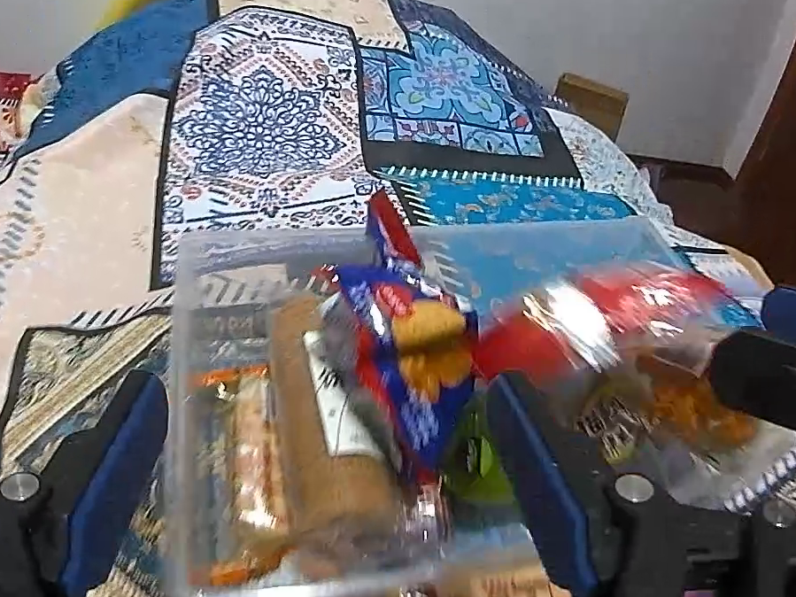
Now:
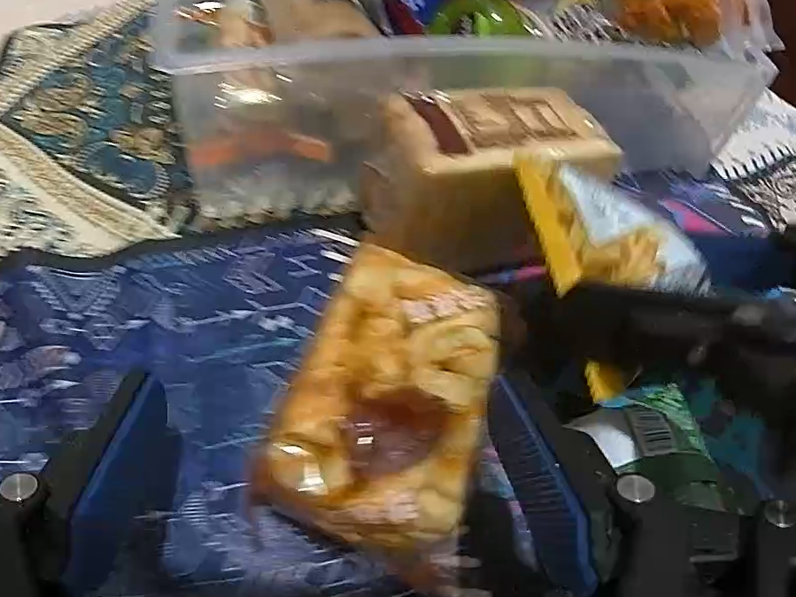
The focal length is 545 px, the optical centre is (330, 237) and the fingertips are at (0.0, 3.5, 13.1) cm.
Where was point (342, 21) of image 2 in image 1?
[355, 489]
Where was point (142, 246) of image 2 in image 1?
out of view
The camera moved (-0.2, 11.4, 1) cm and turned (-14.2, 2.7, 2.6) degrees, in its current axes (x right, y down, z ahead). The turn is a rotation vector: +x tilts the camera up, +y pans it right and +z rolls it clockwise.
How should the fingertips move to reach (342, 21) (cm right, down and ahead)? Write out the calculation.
In image 1: (355, 489)
Lens distortion: too large to triangulate
Depth by eye ≈ 17.4 cm
Right of the camera ≈ 0.4 cm
Down from the camera ≈ -7.3 cm
From the fingertips = (right, down, depth) - fingertips = (0.4, -7.3, 17.4) - (0.0, 3.5, 13.1) = (0.4, -10.8, 4.3) cm
Is that point where the fingertips would close? no
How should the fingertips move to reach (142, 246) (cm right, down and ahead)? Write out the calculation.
In image 1: out of view, so can't triangulate
Depth by eye ≈ 18.0 cm
Right of the camera ≈ -6.4 cm
Down from the camera ≈ 0.3 cm
From the fingertips = (right, down, depth) - fingertips = (-6.4, 0.3, 18.0) - (0.0, 3.5, 13.1) = (-6.4, -3.2, 4.9) cm
Is that point where the fingertips would close? no
